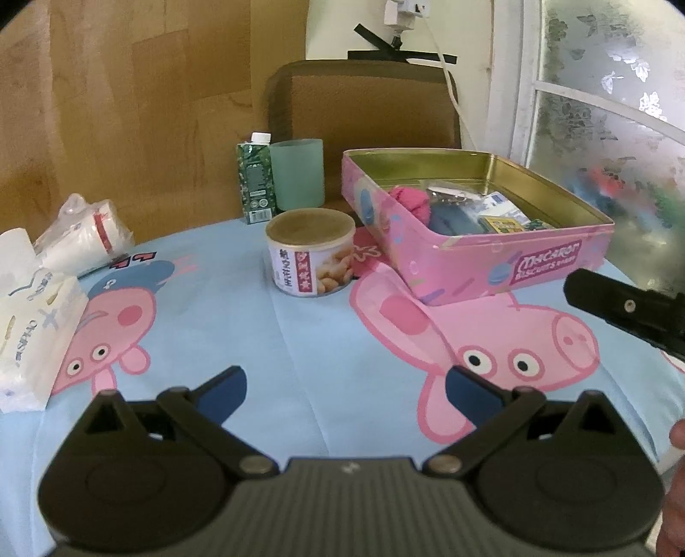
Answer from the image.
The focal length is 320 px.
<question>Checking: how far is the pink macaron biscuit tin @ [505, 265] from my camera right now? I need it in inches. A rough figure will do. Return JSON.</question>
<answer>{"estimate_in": 11}</answer>
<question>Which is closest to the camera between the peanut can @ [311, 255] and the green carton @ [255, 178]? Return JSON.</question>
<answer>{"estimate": "peanut can"}</answer>
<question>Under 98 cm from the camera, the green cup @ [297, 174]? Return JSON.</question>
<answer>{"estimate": true}</answer>
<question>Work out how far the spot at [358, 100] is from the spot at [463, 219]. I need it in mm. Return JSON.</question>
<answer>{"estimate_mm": 265}</answer>
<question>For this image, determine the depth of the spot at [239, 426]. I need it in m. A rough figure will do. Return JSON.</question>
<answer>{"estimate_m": 0.18}</answer>
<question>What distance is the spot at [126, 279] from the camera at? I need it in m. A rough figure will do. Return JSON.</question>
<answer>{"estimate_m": 0.31}</answer>
